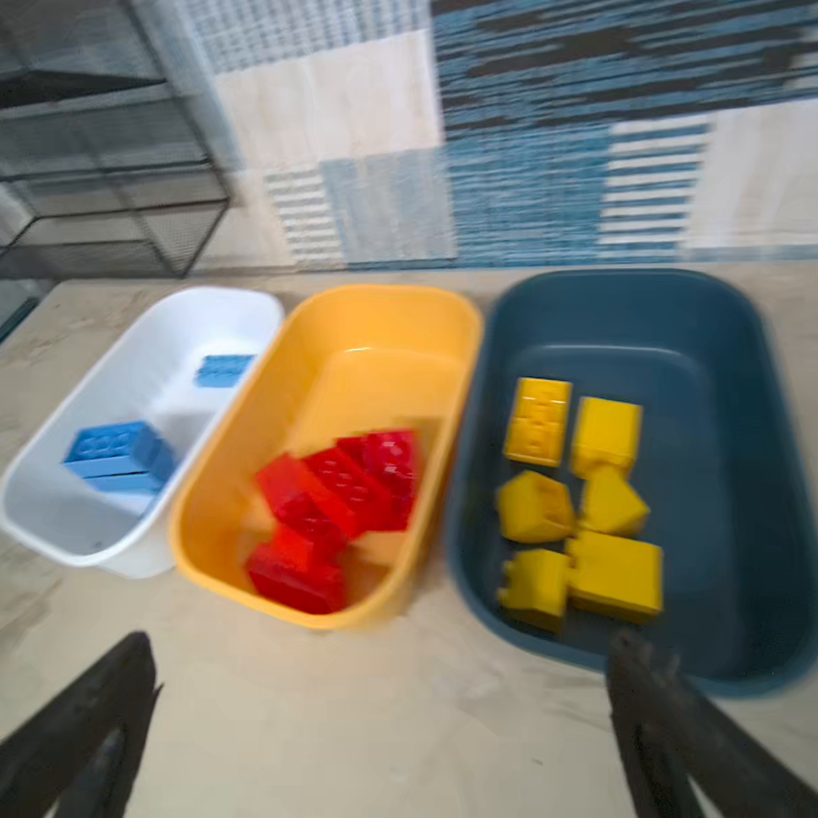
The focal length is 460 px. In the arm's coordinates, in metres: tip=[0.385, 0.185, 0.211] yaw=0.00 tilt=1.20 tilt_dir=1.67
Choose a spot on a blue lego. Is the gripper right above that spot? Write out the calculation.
Blue lego: at (219, 373)
Spot straight below the gripper: (472, 769)
Offset right in the picture ≈ -0.200 m
Offset up in the picture ≈ 0.292 m
Picture right, in the arm's axes = (cos(yaw), sin(yaw)) = (cos(0.00), sin(0.00)) = (1.000, 0.000)
Picture up, in the arm's axes = (-sin(yaw), cos(yaw)) = (0.000, 1.000)
Move = offset right * picture right + offset up * picture up = -0.200 * (1.000, 0.000) + 0.292 * (0.000, 1.000) = (-0.200, 0.292) m
New position = tip + move = (0.385, 0.185) + (-0.200, 0.292) = (0.185, 0.477) m
Length of the move = sqrt((-0.200)^2 + 0.292^2) = 0.354 m
Lined up (within 0.02 m)? 0.354 >= 0.02, so no
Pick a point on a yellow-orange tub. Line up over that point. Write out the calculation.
Yellow-orange tub: at (369, 359)
Spot straight below the gripper: (472, 769)
Offset right in the picture ≈ -0.052 m
Offset up in the picture ≈ 0.277 m
Picture right, in the arm's axes = (cos(yaw), sin(yaw)) = (cos(0.00), sin(0.00)) = (1.000, 0.000)
Picture up, in the arm's axes = (-sin(yaw), cos(yaw)) = (0.000, 1.000)
Move = offset right * picture right + offset up * picture up = -0.052 * (1.000, 0.000) + 0.277 * (0.000, 1.000) = (-0.052, 0.277) m
New position = tip + move = (0.385, 0.185) + (-0.052, 0.277) = (0.333, 0.462) m
Length of the move = sqrt((-0.052)^2 + 0.277^2) = 0.282 m
Lined up already (within 0.02 m)? 0.282 >= 0.02, so no
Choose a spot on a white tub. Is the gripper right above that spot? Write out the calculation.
White tub: at (83, 526)
Spot straight below the gripper: (472, 769)
Offset right in the picture ≈ -0.303 m
Offset up in the picture ≈ 0.161 m
Picture right, in the arm's axes = (cos(yaw), sin(yaw)) = (cos(0.00), sin(0.00)) = (1.000, 0.000)
Picture up, in the arm's axes = (-sin(yaw), cos(yaw)) = (0.000, 1.000)
Move = offset right * picture right + offset up * picture up = -0.303 * (1.000, 0.000) + 0.161 * (0.000, 1.000) = (-0.303, 0.161) m
New position = tip + move = (0.385, 0.185) + (-0.303, 0.161) = (0.082, 0.346) m
Length of the move = sqrt((-0.303)^2 + 0.161^2) = 0.343 m
Lined up (within 0.02 m)? 0.343 >= 0.02, so no
